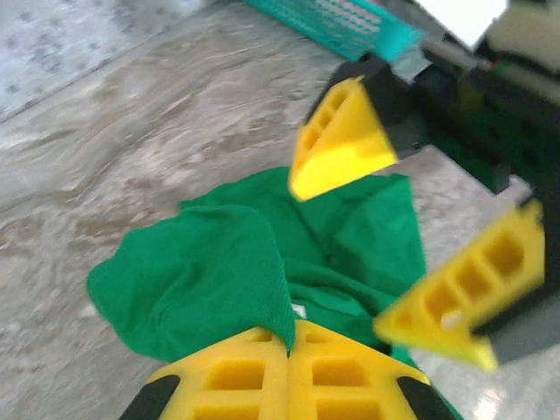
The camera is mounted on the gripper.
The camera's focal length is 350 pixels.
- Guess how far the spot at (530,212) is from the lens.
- 9.3 cm
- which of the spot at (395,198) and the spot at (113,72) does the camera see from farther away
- the spot at (113,72)
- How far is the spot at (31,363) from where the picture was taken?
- 28.9 cm
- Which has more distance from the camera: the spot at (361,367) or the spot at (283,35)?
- the spot at (283,35)
